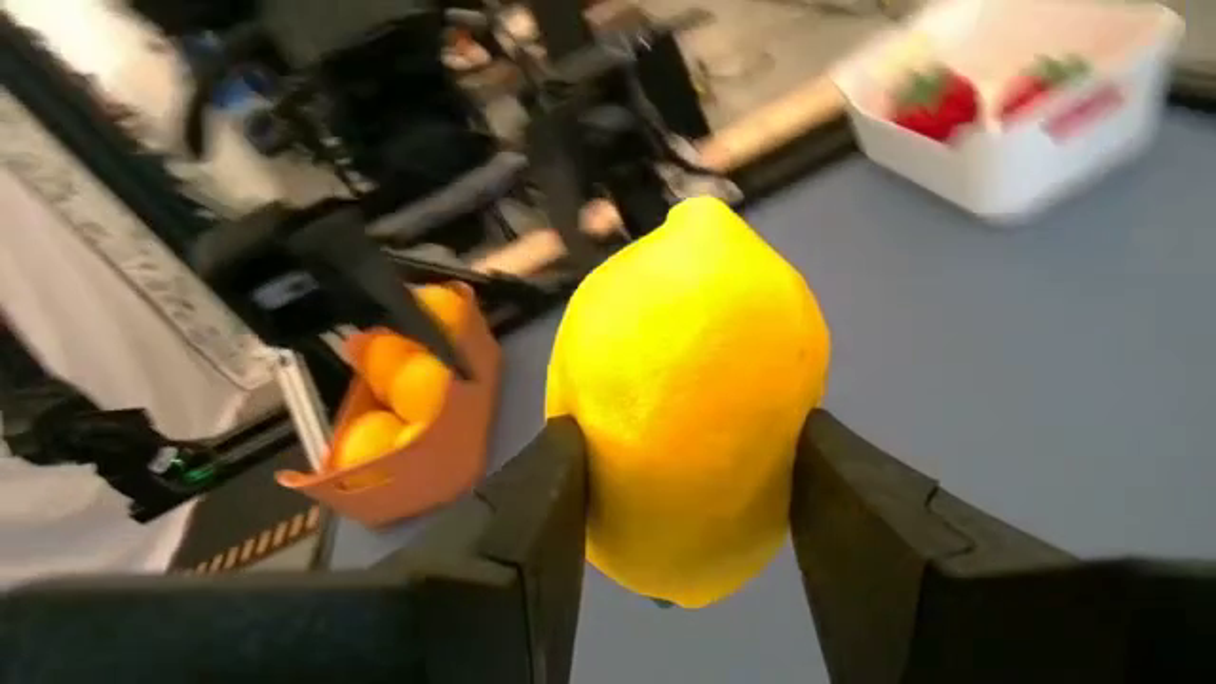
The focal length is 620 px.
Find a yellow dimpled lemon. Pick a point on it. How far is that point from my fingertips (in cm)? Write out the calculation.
Where the fingertips would meet: at (666, 445), depth ≈ 10.9 cm
Yellow dimpled lemon: at (690, 344), depth ≈ 9.0 cm
Forward = object depth - fingertip depth = 9.0 - 10.9 = -1.9 cm
Right of the fingertips ≈ 0.2 cm
Down from the fingertips ≈ -1.8 cm
Distance = sqrt(forward^2 + right^2 + down^2) = sqrt((-1.9)^2 + 0.2^2 + (-1.8)^2) = 2.6 cm
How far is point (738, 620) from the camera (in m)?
0.313
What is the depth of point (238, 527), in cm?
208.0
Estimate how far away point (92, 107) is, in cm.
44.0
